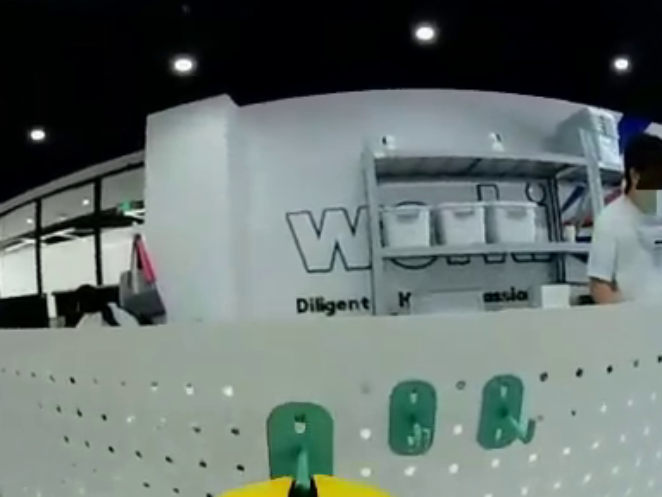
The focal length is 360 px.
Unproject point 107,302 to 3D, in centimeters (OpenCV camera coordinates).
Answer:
(-130.2, 27.8, 182.8)

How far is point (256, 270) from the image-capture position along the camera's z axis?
268.8cm

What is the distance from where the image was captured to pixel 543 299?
1987 mm

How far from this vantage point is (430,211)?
217.4cm

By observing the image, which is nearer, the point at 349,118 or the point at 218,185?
the point at 218,185

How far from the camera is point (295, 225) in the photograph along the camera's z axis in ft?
8.815

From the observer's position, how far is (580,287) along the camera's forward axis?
2.340 metres

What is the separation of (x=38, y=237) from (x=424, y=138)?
4.420 metres

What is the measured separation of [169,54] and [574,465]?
10.331 ft

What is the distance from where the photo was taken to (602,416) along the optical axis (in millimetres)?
164

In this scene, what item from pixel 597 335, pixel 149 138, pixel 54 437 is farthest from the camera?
pixel 149 138

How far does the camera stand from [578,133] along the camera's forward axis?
2201 mm

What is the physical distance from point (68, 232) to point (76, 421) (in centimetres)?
426.9

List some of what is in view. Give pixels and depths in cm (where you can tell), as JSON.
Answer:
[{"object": "green hook assembly", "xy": [300, 440], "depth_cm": 12.1}, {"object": "plate", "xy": [88, 432], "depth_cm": 19.8}, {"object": "person", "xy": [645, 235]}]

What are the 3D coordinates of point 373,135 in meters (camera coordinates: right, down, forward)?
(0.330, -0.876, 2.707)

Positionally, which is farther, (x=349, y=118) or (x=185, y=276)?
(x=349, y=118)

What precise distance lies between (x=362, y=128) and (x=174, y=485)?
9.117 feet

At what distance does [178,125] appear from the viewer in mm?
2554
